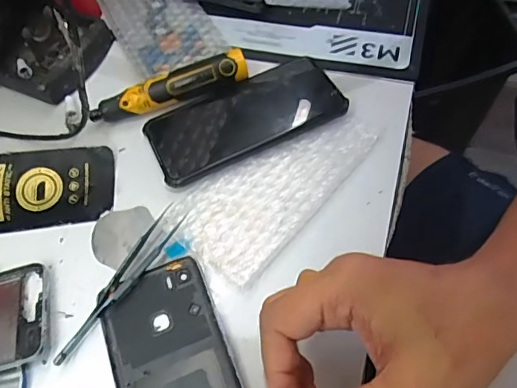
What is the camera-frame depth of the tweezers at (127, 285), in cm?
35.5
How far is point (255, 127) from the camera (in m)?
0.413
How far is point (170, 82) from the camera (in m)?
0.418
